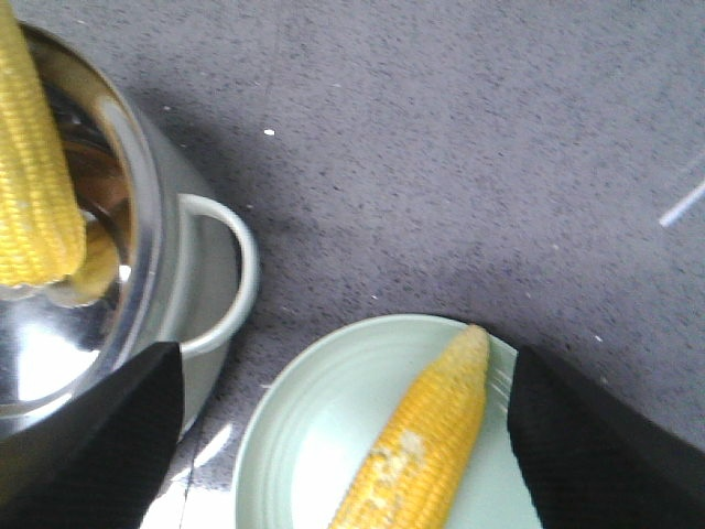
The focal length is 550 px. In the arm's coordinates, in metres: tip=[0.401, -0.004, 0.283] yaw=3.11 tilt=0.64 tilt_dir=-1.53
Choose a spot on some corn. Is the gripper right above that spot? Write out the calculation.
Corn: pixel (408, 479)
Where the gripper would land: (356, 400)
Error right in the picture ≈ 0.025 m
Error up in the picture ≈ -0.036 m
Picture right, in the arm's axes = (cos(yaw), sin(yaw)) = (cos(3.11), sin(3.11)) = (-1.000, 0.032)
Picture up, in the arm's axes = (-sin(yaw), cos(yaw)) = (-0.032, -1.000)
Move = error right * picture right + error up * picture up = 0.025 * (-1.000, 0.032) + (-0.036) * (-0.032, -1.000) = (-0.024, 0.037) m
New position = tip + move = (0.401, -0.004) + (-0.024, 0.037) = (0.377, 0.033) m
Distance to move = sqrt((-0.024)^2 + 0.037^2) = 0.044 m
Lined up (within 0.02 m)? 0.044 >= 0.02, so no
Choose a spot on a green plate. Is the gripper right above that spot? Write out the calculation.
Green plate: pixel (314, 427)
Where the gripper would land: (356, 400)
Error right in the picture ≈ -0.024 m
Error up in the picture ≈ -0.015 m
Picture right, in the arm's axes = (cos(yaw), sin(yaw)) = (cos(3.11), sin(3.11)) = (-1.000, 0.032)
Picture up, in the arm's axes = (-sin(yaw), cos(yaw)) = (-0.032, -1.000)
Move = error right * picture right + error up * picture up = -0.024 * (-1.000, 0.032) + (-0.015) * (-0.032, -1.000) = (0.024, 0.014) m
New position = tip + move = (0.401, -0.004) + (0.024, 0.014) = (0.425, 0.010) m
Distance to move = sqrt(0.024^2 + 0.014^2) = 0.028 m
Lined up (within 0.02 m)? 0.028 >= 0.02, so no
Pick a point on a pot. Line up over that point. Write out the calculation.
Pot: pixel (162, 276)
Where the gripper would land: (356, 400)
Error right in the picture ≈ -0.076 m
Error up in the picture ≈ 0.046 m
Picture right, in the arm's axes = (cos(yaw), sin(yaw)) = (cos(3.11), sin(3.11)) = (-1.000, 0.032)
Picture up, in the arm's axes = (-sin(yaw), cos(yaw)) = (-0.032, -1.000)
Move = error right * picture right + error up * picture up = -0.076 * (-1.000, 0.032) + 0.046 * (-0.032, -1.000) = (0.075, -0.048) m
New position = tip + move = (0.401, -0.004) + (0.075, -0.048) = (0.476, -0.052) m
Distance to move = sqrt(0.075^2 + (-0.048)^2) = 0.089 m
Lined up already (within 0.02 m)? 0.089 >= 0.02, so no
